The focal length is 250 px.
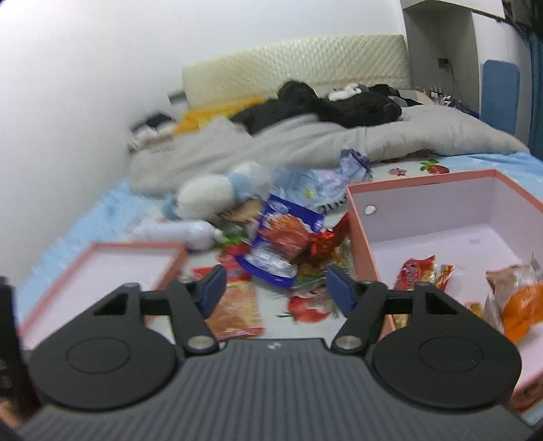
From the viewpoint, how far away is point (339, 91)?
141.5cm

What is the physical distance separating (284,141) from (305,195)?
22.9 cm

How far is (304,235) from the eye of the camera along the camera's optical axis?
0.393 meters

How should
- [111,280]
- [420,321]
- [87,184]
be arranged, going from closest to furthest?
[420,321] → [111,280] → [87,184]

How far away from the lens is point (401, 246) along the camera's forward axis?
1.298 ft

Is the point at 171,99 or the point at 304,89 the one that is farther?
the point at 171,99

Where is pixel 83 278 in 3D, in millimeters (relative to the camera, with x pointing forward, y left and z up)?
(461, 459, -163)

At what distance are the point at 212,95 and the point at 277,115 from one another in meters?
1.174

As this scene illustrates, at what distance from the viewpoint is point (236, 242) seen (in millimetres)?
505

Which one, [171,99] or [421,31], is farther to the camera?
[171,99]

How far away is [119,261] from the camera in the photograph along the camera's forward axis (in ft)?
1.662

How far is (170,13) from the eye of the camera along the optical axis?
1.538 m

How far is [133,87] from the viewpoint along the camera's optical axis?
175.3 centimetres

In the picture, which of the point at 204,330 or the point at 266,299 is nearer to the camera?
the point at 204,330

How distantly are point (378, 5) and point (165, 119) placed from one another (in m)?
2.028

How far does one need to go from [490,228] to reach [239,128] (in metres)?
1.005

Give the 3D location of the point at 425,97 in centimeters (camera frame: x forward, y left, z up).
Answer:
(132.7, -98.8, 74.7)

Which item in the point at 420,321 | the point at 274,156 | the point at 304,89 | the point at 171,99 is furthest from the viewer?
the point at 171,99

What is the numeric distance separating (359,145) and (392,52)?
148.9 cm

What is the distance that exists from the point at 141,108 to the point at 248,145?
1738mm

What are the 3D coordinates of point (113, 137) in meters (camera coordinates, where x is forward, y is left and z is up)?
(1.564, 1.220, 0.553)

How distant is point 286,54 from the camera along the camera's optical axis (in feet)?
5.412

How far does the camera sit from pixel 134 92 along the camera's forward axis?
1768mm
